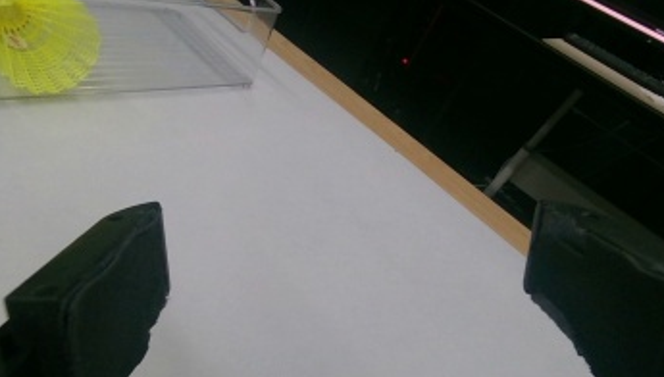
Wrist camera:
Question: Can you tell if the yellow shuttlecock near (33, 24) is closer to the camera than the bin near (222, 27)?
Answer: Yes

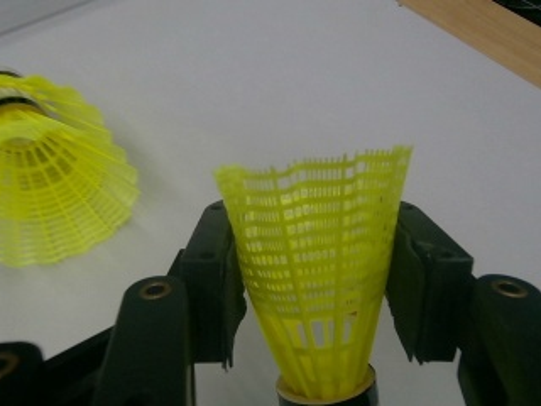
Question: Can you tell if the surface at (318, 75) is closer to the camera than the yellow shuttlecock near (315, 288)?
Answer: No

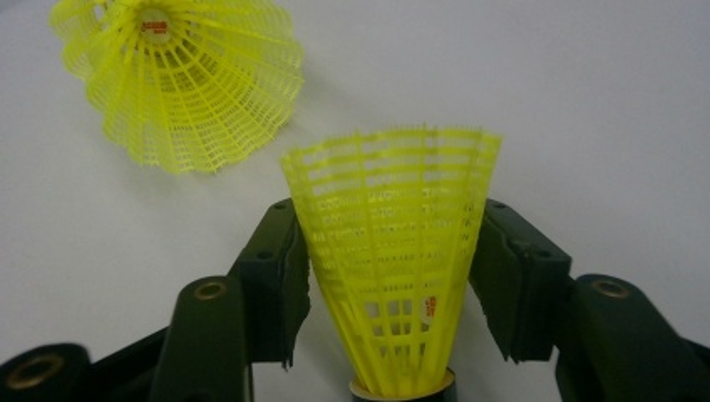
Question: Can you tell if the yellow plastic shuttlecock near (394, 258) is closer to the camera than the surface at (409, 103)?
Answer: Yes

